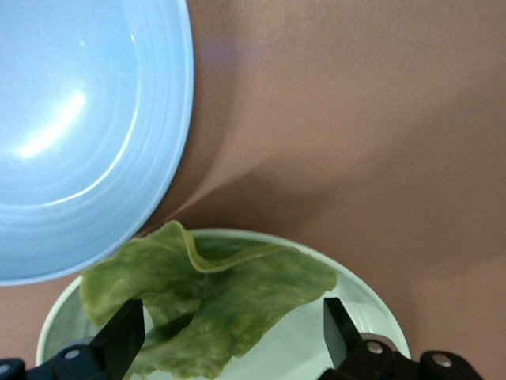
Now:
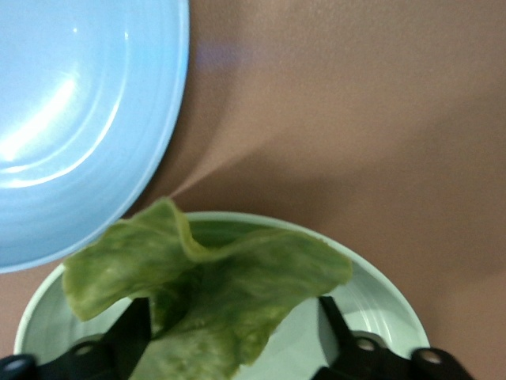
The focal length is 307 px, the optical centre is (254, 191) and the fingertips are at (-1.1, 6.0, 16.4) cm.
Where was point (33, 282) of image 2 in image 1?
[55, 291]
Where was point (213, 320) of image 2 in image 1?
[214, 323]
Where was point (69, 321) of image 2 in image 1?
[85, 325]
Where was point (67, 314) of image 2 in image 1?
[83, 319]
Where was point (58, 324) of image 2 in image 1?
[75, 327]
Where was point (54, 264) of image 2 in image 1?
[73, 275]
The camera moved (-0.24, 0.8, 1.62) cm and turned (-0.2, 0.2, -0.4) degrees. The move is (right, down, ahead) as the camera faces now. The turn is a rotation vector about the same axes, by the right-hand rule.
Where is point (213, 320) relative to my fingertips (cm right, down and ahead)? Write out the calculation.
In image 1: (214, 323)
Lens distortion: small
With the camera's turn undone = (214, 323) rotated by (0.2, -0.2, 0.4) degrees = (212, 322)
Shift in y = 322 − 320 = 2 px, too small to triangulate
Estimated depth ≈ 13.0 cm
Right of the camera = (x − centre x) × depth ÷ focal length = (213 − 254) × 13.0 ÷ 307 = -1.7 cm
Down from the camera = (y − centre y) × depth ÷ focal length = (320 − 191) × 13.0 ÷ 307 = 5.5 cm
Offset = (right, down, depth) − fingertips = (-1.7, 5.5, 13.0) − (-1.1, 6.0, 16.4) = (-0.6, -0.5, -3.4) cm
Between the fingers? maybe
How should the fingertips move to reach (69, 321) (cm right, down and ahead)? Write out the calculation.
In image 1: (85, 325)
Lens distortion: small
With the camera's turn undone = (85, 325) rotated by (0.2, -0.2, 0.4) degrees = (83, 323)
Shift in x = 83 − 69 = 14 px
Pixels from centre = 83 − 254 = -171 px
Depth = (focal length × move right − pixels from centre × move ahead) ÷ shift = (307 × (-0.24) − (-171) × 1.62) ÷ 14 = (-73.68 − (-277.02)) ÷ 14 = 203.34 ÷ 14 = 14.5 cm
Right of the camera ≈ -8.9 cm
Down from the camera ≈ 6.2 cm
Offset = (right, down, depth) − fingertips = (-8.9, 6.2, 14.5) − (-1.1, 6.0, 16.4) = (-7.8, 0.2, -1.9) cm
Between the fingers? no
